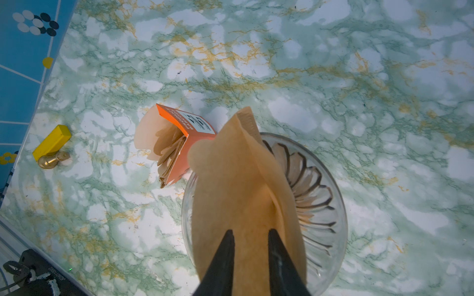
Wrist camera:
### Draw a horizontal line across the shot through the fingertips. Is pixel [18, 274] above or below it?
below

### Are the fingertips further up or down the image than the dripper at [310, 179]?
down

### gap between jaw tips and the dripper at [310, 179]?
5.3 cm

